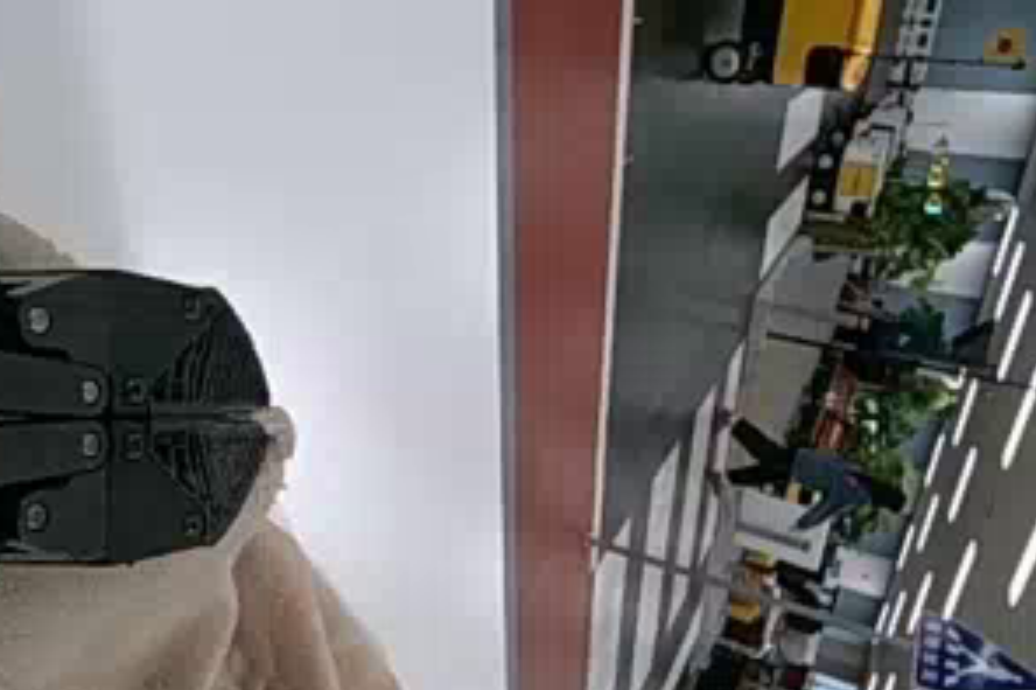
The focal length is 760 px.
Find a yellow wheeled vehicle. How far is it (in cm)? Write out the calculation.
Pixel: (806, 40)
Endpoints: (712, 45), (876, 45)
Size in the image = 876 - 712 = 164 px
Real size ≈ 74.5 cm
Distance from the camera = focal length * real size / size in the image = 760 * 74.5 / 164 = 345.2 cm
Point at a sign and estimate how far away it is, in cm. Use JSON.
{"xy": [967, 674], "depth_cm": 304.2}
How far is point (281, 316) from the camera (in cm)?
43.7
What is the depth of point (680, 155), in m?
3.792
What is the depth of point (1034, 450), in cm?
734.0
